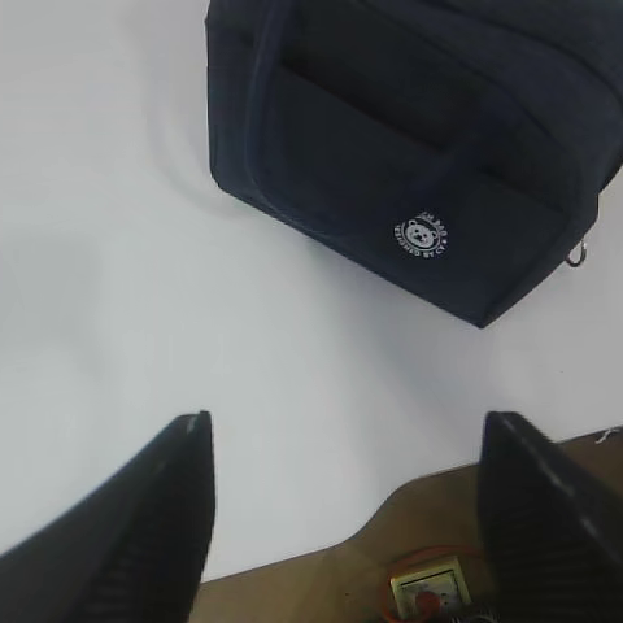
* **the bag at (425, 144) offset from gripper (L/R):** Right: 4.3 centimetres.
* **the bag ahead of fingertips along the gripper's pointing direction:** 24.6 centimetres.
* **vertical aim offset for the bag, gripper frame:** Up: 2.6 centimetres.
